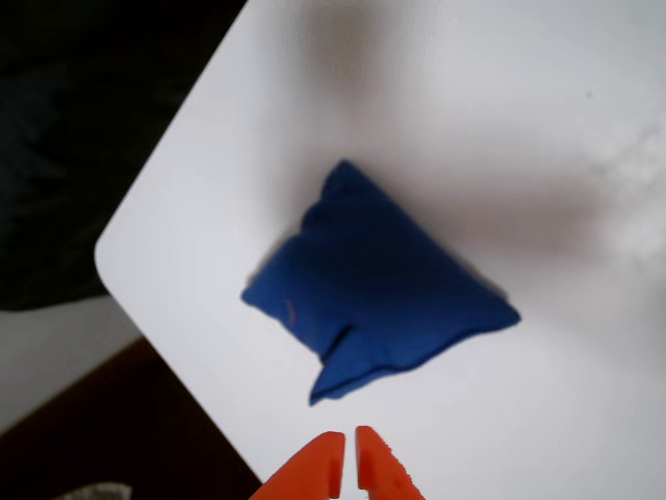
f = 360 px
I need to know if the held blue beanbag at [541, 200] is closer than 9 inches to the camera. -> The camera can't see the held blue beanbag from here.
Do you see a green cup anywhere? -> nope
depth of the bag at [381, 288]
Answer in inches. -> 6.8 inches
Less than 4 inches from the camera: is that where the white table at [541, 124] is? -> nope
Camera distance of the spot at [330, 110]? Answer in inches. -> 6.8 inches
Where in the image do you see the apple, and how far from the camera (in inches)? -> I'd need a view that shows the apple, and this one doesn't.
